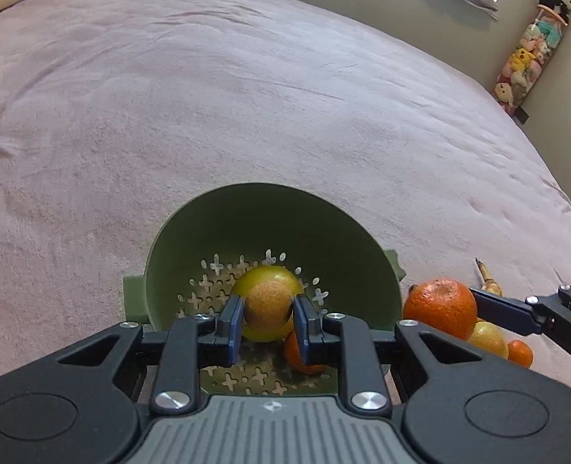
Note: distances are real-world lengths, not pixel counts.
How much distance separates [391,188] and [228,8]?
2.714 ft

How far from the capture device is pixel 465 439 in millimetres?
46

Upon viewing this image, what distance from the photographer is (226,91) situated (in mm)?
534

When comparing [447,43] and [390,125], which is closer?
[390,125]

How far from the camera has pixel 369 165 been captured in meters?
0.517

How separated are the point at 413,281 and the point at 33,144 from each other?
1.690 ft

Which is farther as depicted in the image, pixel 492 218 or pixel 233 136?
pixel 492 218

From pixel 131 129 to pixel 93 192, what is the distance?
0.125m

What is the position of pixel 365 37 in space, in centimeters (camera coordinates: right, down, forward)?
(31.2, -74.4, 110.8)

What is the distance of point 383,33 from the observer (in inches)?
50.76

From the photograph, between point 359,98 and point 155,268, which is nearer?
point 155,268

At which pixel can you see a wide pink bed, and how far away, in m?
[225,103], 0.508 m

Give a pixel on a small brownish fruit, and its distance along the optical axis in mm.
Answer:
[267,298], 254 mm

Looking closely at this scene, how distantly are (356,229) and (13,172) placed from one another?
0.391 m

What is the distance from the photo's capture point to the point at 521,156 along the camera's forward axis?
2.963ft

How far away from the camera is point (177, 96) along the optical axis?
0.482 m

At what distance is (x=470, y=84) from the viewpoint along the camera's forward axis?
1.286m

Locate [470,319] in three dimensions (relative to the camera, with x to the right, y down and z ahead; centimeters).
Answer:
(10.8, 5.2, 17.1)

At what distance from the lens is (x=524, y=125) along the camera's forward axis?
1944 mm

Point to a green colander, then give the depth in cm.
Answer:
[270,215], 31.3 cm
